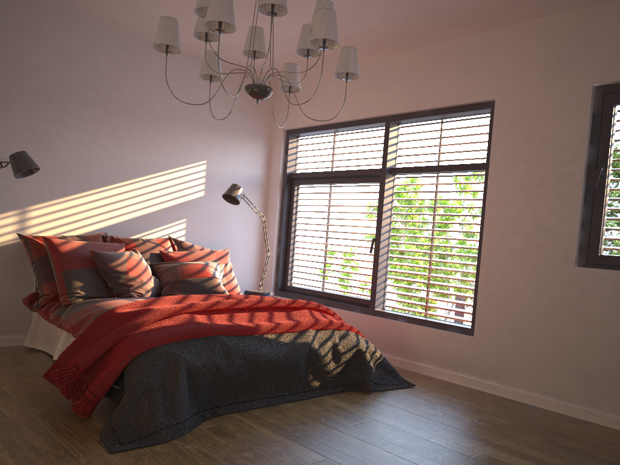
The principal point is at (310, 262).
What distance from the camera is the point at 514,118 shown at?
419 centimetres

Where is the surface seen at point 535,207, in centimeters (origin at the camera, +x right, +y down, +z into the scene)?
(170, -41, 405)

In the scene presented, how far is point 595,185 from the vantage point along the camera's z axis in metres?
3.74

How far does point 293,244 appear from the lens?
630 cm

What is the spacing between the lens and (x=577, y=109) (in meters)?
3.84

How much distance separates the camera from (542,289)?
3.99m

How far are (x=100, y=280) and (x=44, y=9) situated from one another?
2.38 metres

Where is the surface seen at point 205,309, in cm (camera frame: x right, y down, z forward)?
(-69, 32, 357)

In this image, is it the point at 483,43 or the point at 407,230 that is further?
the point at 407,230

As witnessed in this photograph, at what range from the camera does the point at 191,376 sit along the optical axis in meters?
3.12

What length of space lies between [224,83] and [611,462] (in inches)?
194

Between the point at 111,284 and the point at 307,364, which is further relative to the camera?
the point at 111,284

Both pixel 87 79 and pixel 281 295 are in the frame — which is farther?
pixel 281 295

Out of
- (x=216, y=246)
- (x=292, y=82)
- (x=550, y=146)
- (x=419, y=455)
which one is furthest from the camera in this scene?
(x=216, y=246)

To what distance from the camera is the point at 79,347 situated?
336cm

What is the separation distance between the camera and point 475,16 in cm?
411

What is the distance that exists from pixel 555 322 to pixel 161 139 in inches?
157

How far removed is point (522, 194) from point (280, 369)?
89.6 inches

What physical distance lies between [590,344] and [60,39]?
4935 millimetres

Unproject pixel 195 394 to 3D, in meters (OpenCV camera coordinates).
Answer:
(-0.67, 0.78, 3.14)

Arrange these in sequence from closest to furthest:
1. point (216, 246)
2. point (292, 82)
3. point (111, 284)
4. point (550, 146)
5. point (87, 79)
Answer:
point (292, 82), point (550, 146), point (111, 284), point (87, 79), point (216, 246)

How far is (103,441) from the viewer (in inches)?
107

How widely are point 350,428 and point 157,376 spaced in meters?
1.17
